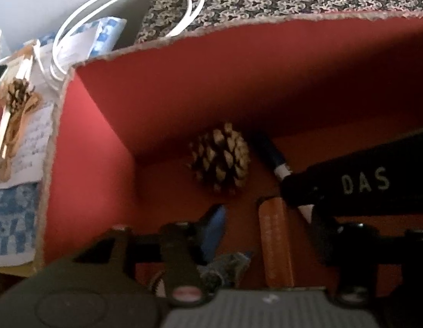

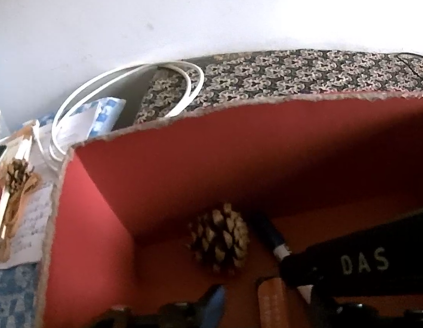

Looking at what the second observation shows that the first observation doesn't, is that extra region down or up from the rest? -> up
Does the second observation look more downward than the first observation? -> no
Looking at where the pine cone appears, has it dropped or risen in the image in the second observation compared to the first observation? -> dropped
